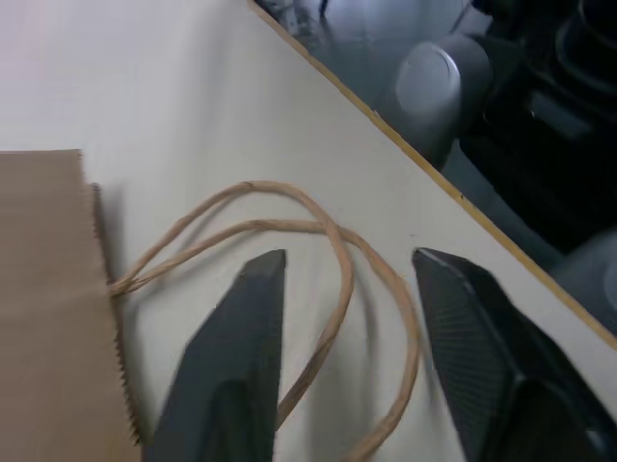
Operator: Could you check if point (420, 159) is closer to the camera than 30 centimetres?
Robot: Yes
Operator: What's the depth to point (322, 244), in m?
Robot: Somewhere near 0.144 metres.
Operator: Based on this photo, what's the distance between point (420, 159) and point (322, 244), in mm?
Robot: 61 millimetres or so.
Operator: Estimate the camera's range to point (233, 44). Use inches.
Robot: 9.1 inches, roughly.
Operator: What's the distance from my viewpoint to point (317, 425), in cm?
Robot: It's roughly 11.0 centimetres from the lens.
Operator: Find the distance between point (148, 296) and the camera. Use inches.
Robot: About 5.4 inches from the camera.
